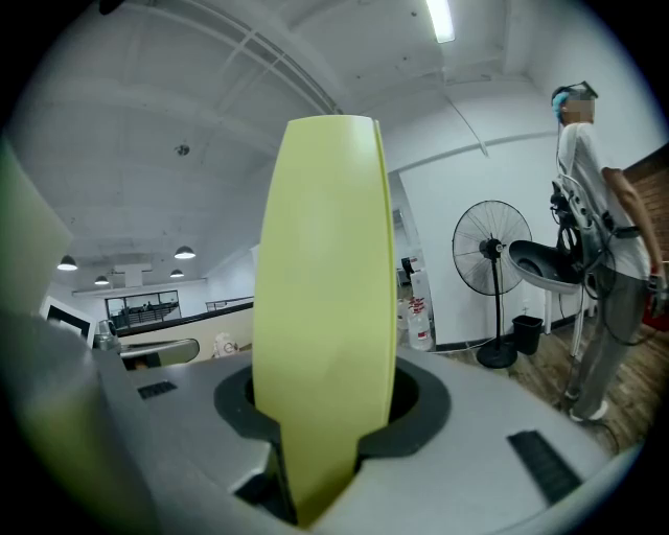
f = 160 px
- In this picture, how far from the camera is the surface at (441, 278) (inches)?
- 58.2 inches from the camera.
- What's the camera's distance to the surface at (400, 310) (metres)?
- Close to 2.399 metres.
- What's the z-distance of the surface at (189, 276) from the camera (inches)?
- 189.2 inches from the camera.
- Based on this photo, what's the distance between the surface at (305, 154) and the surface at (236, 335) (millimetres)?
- I'd say 1236 millimetres.
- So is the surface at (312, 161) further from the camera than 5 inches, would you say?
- no
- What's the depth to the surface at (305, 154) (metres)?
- Roughly 0.073 metres from the viewpoint.
